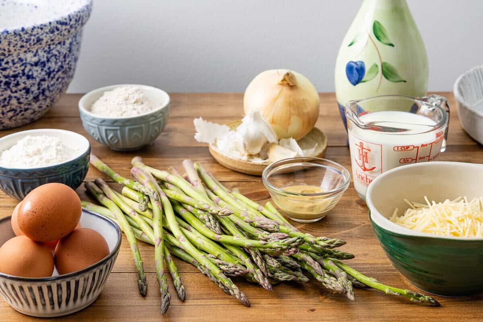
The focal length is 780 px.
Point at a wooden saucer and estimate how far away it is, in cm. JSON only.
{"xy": [261, 166], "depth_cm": 87.0}
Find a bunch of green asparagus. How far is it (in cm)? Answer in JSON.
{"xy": [219, 234], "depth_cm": 73.0}
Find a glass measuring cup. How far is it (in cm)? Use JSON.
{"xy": [394, 134], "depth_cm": 77.5}
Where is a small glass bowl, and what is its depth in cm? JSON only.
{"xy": [306, 177], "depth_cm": 85.0}
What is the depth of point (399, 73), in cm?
85.9
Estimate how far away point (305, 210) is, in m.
0.78
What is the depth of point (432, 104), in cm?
82.7
